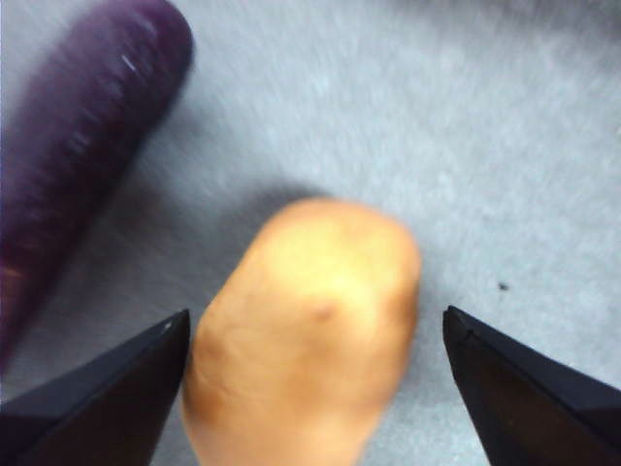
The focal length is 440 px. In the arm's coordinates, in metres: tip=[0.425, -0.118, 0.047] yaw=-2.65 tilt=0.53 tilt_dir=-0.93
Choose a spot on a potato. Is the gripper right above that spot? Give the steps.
Potato: at (306, 321)
Where the gripper would land: (317, 322)
Error right in the picture ~ 0.000 m
Error up in the picture ~ 0.001 m
Picture right, in the arm's axes = (cos(yaw), sin(yaw)) = (cos(-2.65), sin(-2.65)) = (-0.882, -0.472)
Picture up, in the arm's axes = (-sin(yaw), cos(yaw)) = (0.472, -0.882)
Move = error right * picture right + error up * picture up = 0.000 * (-0.882, -0.472) + 0.001 * (0.472, -0.882) = (0.000, -0.001) m
Goal = tip + move = (0.425, -0.118) + (0.000, -0.001) = (0.425, -0.119) m
Distance to move = sqrt(0.000**2 + (-0.001)**2) = 0.001 m
Lined up (within 0.02 m)? 0.001 < 0.02, so yes
